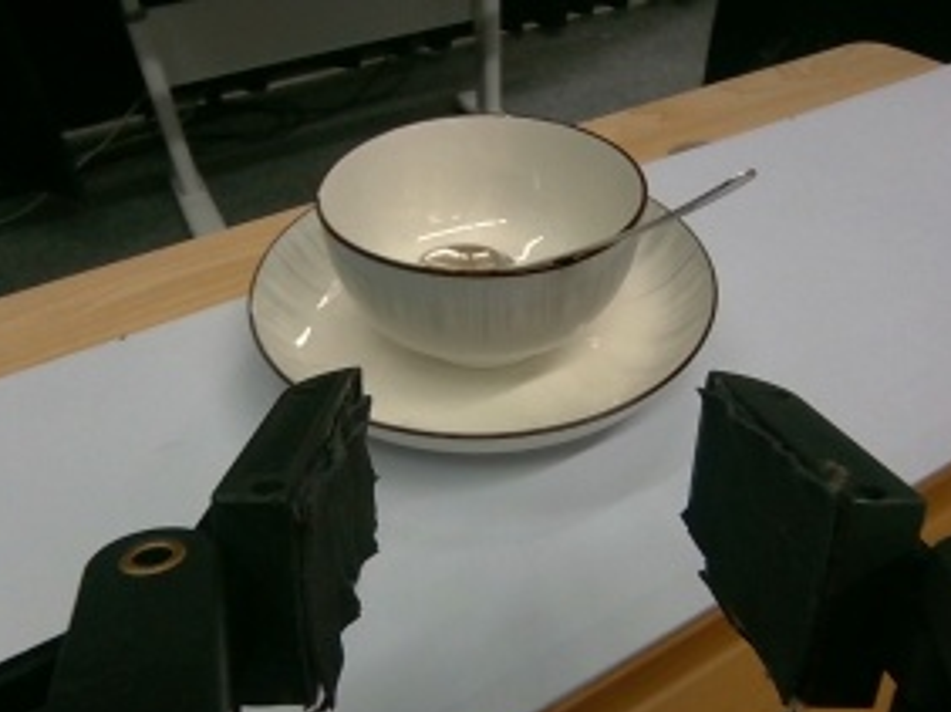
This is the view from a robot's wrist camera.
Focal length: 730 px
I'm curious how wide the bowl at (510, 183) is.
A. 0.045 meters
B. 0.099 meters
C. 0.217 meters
B. 0.099 meters
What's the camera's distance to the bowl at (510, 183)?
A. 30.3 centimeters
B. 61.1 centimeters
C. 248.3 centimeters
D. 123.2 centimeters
A. 30.3 centimeters
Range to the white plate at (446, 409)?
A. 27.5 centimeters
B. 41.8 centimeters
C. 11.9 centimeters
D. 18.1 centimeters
A. 27.5 centimeters
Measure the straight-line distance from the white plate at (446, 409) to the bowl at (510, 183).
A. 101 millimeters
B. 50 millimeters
A. 101 millimeters
